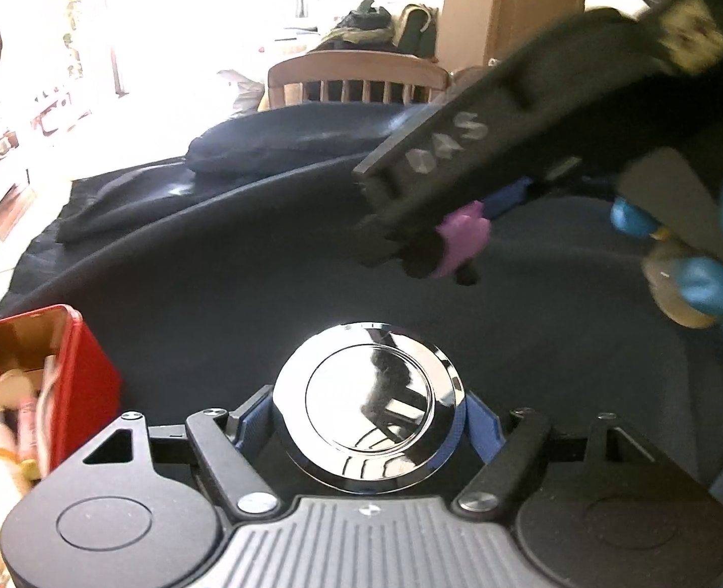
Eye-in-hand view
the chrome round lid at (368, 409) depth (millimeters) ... 132
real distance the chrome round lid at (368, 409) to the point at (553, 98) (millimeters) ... 113
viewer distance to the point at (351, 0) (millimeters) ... 2462
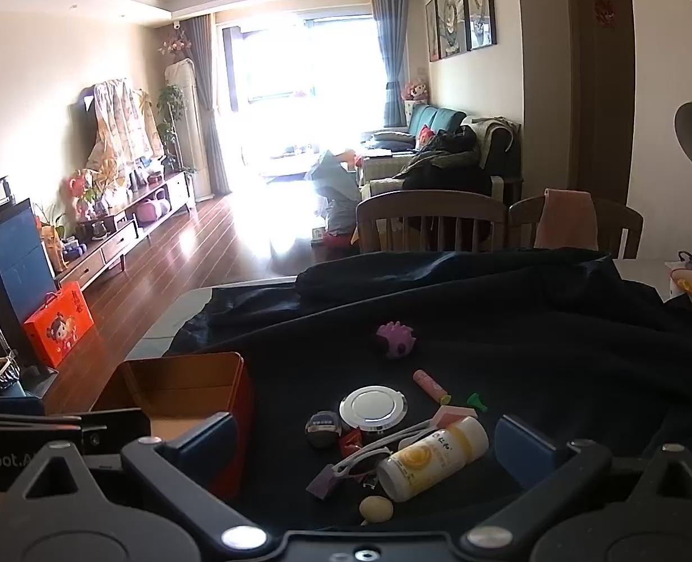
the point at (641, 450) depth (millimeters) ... 339
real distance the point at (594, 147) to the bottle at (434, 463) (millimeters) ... 2431
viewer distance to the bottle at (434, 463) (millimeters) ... 349
